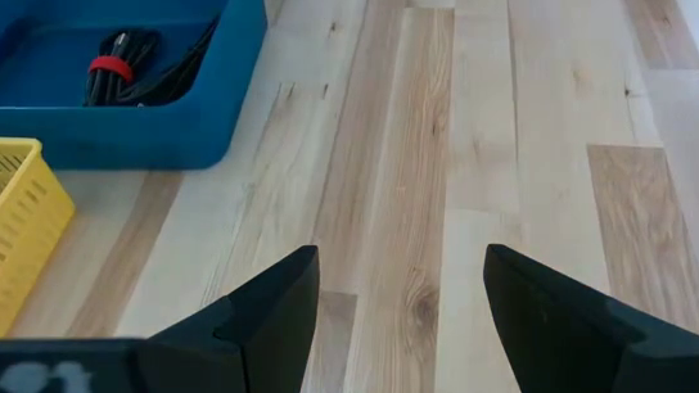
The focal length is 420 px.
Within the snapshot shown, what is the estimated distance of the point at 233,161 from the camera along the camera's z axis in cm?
28.9

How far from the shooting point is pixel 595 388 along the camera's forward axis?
0.207 ft

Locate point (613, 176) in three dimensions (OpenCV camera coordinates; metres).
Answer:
(0.161, -0.012, 0.245)

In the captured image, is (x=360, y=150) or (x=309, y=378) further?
(x=360, y=150)

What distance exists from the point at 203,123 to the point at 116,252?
0.314ft

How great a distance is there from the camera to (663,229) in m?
0.223

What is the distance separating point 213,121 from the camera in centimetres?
26.5

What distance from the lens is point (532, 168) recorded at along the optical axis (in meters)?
0.255

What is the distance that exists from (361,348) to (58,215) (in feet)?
0.671

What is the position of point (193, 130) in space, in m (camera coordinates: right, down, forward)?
(-0.094, -0.040, 0.253)

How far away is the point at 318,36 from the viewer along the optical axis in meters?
0.355

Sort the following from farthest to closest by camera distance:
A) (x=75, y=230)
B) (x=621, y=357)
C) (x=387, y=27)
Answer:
(x=387, y=27) > (x=75, y=230) > (x=621, y=357)

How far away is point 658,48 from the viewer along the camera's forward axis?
298mm

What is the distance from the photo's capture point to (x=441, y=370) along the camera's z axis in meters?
0.200

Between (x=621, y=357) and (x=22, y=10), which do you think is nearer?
(x=621, y=357)

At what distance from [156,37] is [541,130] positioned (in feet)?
1.059

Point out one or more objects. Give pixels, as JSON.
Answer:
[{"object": "black cable", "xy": [134, 66]}]

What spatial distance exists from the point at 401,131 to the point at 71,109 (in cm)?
19.8
